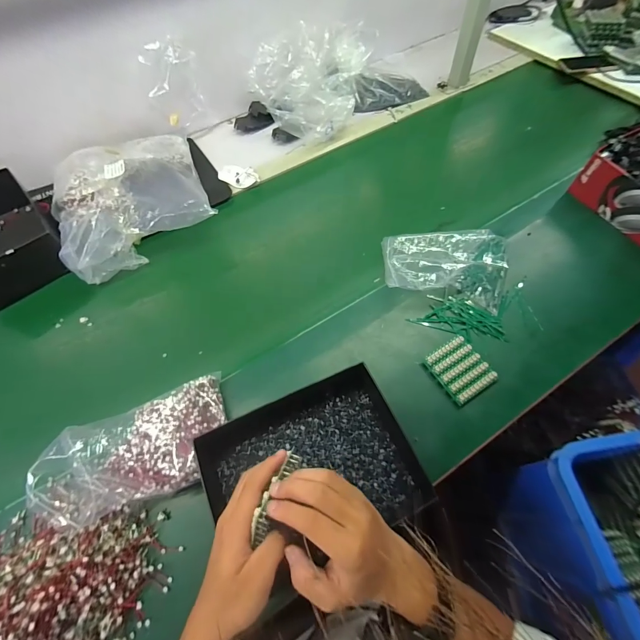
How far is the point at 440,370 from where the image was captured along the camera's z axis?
1.623 feet

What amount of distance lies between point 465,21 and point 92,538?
125.0cm

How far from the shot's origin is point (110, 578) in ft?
1.253

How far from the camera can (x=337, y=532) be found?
0.261 m

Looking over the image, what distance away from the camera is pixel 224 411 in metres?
0.481

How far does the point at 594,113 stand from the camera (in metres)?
0.892

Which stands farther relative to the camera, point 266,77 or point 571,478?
point 266,77

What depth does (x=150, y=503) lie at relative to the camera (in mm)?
449

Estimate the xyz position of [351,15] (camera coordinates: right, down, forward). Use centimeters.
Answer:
(8.9, -84.1, 89.6)

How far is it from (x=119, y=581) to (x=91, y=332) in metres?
0.397

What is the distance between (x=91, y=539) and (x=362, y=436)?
13.92 inches

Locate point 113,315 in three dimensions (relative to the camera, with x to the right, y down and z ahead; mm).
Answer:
(-385, -7, 620)

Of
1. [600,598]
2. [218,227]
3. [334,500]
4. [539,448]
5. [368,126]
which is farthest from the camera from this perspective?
[368,126]

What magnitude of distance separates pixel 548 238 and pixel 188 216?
0.725m

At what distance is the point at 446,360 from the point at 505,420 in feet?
0.381

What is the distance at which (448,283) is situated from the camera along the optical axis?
1.778 ft

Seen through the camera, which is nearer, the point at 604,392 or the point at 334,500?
the point at 334,500

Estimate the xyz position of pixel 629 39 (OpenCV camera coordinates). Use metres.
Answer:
(0.881, -0.795, 0.889)

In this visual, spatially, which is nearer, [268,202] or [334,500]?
[334,500]

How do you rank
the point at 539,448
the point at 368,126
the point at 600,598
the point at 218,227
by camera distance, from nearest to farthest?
the point at 600,598
the point at 218,227
the point at 539,448
the point at 368,126

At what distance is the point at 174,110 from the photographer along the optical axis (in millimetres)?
801

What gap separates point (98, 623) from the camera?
38.3 cm

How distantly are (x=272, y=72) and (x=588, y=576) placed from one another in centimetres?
118.8
